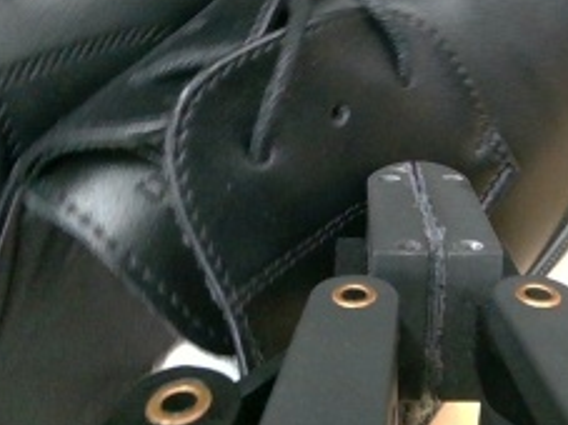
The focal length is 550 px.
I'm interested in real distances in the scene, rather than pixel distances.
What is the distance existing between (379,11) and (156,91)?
0.136ft

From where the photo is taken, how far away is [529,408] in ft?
0.191

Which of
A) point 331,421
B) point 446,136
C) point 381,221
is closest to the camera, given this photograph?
point 331,421

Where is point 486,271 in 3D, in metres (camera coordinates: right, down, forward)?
(0.030, 0.009, 0.077)

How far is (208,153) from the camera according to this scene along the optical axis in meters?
0.089

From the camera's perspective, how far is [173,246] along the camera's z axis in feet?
0.300

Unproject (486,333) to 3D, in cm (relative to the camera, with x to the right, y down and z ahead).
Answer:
(2.8, 1.7, 7.3)

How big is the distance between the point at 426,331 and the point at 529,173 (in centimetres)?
6.4

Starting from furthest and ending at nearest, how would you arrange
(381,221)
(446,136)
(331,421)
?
(446,136), (381,221), (331,421)

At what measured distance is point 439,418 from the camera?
0.152 m

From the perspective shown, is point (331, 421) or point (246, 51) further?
point (246, 51)

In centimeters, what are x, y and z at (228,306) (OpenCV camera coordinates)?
(-0.9, 1.5, 9.3)

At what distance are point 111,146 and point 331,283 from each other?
1.70 inches

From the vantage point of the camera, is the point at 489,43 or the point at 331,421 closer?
the point at 331,421

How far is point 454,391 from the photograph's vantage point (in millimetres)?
83

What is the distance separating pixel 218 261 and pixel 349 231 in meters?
0.028

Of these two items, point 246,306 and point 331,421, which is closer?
point 331,421

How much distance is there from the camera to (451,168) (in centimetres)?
11.3

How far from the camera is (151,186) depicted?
91 millimetres

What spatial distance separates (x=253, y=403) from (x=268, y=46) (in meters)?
0.056

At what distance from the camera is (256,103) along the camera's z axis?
9.1 centimetres

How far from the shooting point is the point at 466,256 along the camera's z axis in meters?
0.076
